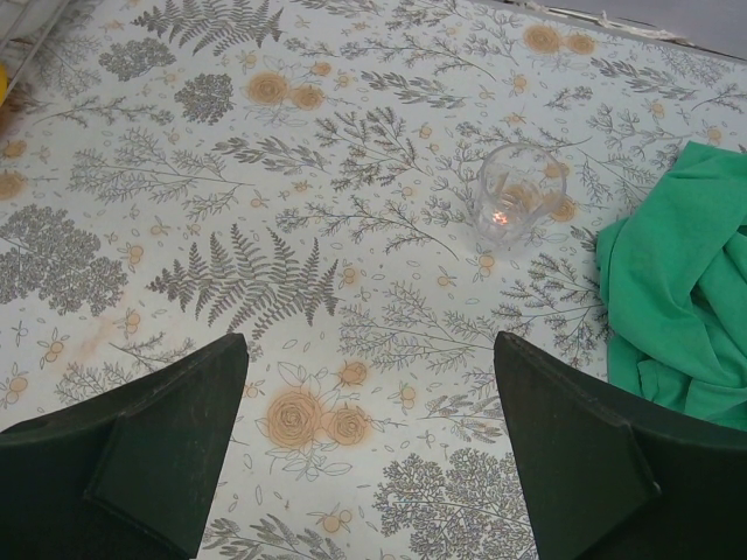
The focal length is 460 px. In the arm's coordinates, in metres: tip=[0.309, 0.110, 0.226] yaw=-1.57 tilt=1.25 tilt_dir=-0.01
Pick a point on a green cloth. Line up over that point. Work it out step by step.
Green cloth: pixel (672, 261)
Spot straight below the gripper: (368, 414)
Error right in the image: about 0.221 m
Error up in the image: about 0.102 m
Image right, in the arm's axes = (cos(yaw), sin(yaw)) = (cos(-1.57), sin(-1.57)) = (0.001, -1.000)
Image up, in the arm's axes = (-sin(yaw), cos(yaw)) = (1.000, 0.001)
Move = error right * image right + error up * image up = 0.221 * (0.001, -1.000) + 0.102 * (1.000, 0.001) = (0.102, -0.221) m
Target = tip + move = (0.309, 0.110) + (0.102, -0.221) = (0.411, -0.111) m
Distance to move = sqrt(0.102^2 + (-0.221)^2) = 0.243 m
Already lined up (within 0.02 m)? 0.243 >= 0.02, so no
